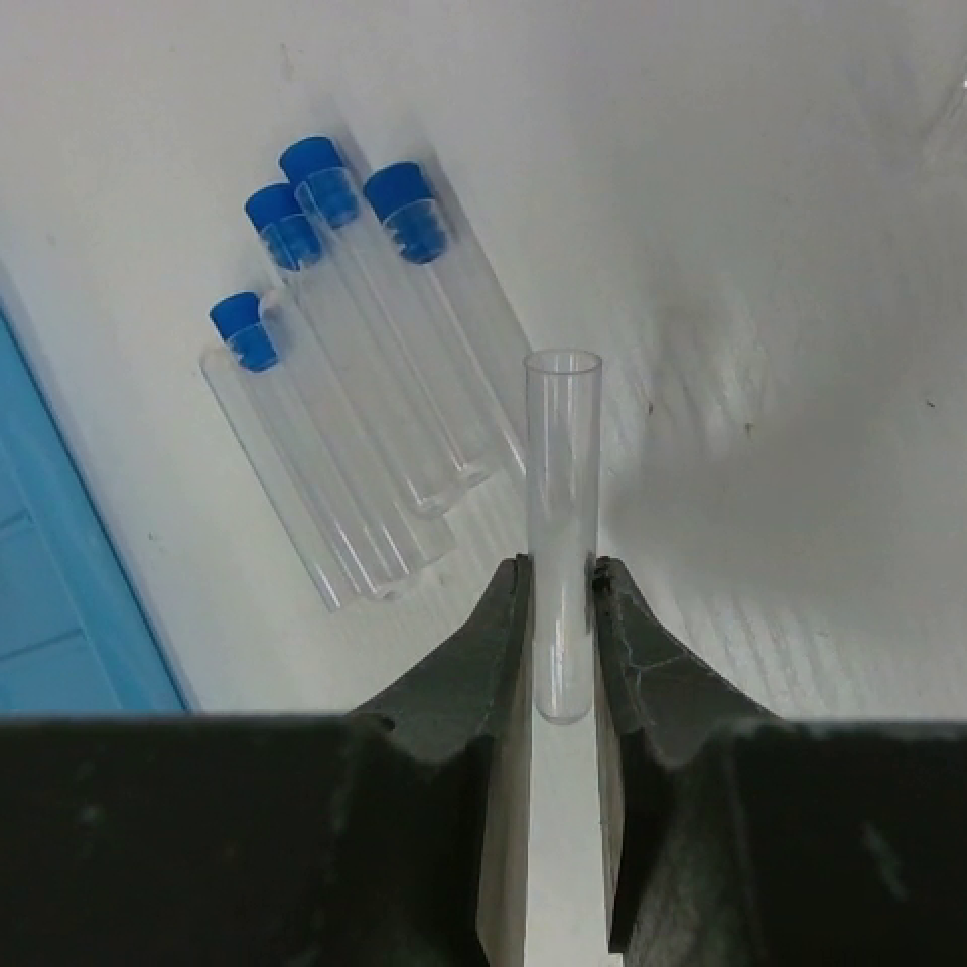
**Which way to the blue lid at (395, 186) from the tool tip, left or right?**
Left.

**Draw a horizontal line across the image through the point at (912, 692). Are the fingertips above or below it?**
Above.

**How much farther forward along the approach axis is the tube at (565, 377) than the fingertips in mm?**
38 mm.

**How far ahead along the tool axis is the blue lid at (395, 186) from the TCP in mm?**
70 mm.

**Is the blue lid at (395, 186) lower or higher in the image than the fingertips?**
Higher.

